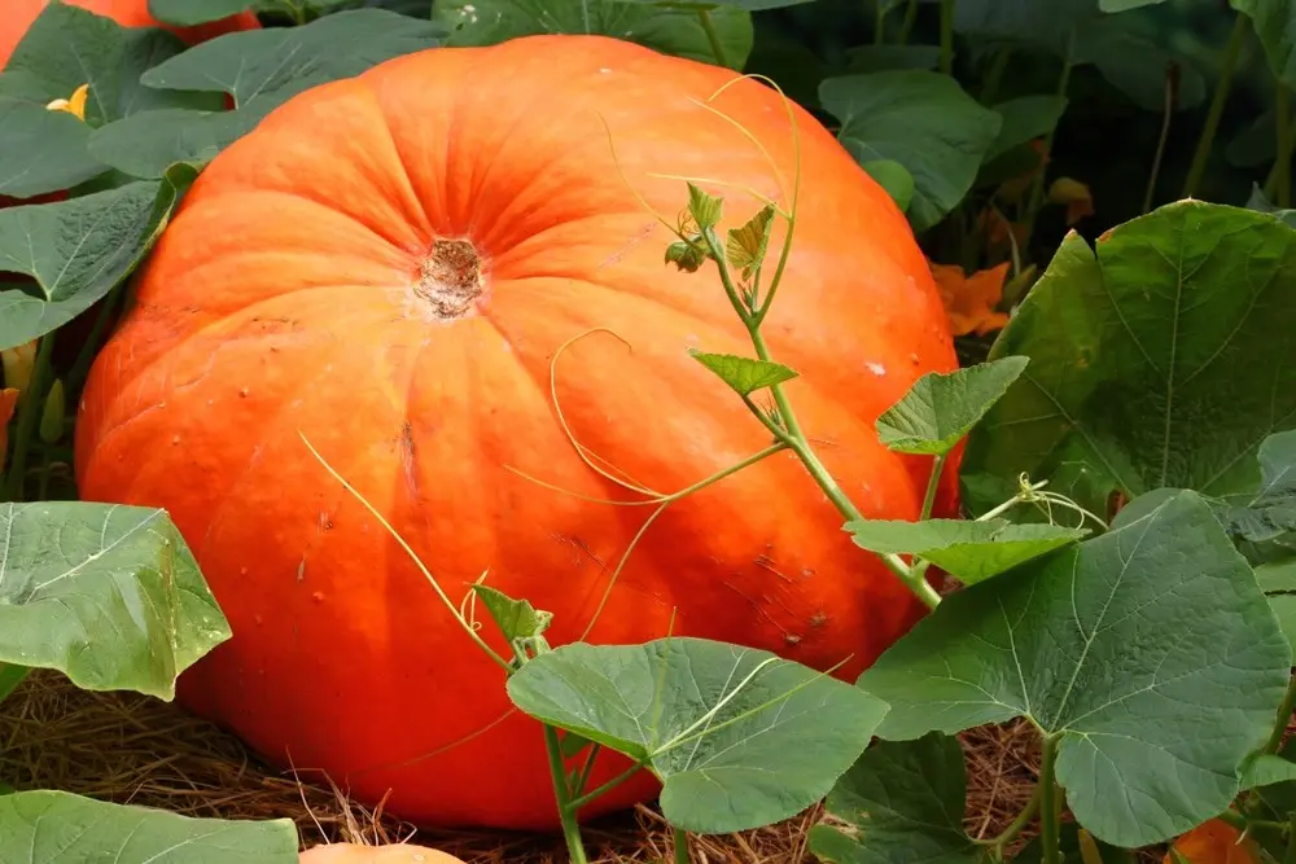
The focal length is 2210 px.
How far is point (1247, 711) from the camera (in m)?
1.14
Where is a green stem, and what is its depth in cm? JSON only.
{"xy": [798, 435], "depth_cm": 127.4}
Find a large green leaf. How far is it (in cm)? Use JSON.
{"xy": [708, 724], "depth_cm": 118.5}
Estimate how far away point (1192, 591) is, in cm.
119.3
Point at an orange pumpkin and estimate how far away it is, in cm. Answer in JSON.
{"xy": [459, 419], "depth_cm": 138.6}
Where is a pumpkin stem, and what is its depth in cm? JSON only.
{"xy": [451, 279], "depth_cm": 147.6}
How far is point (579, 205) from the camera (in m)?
1.46
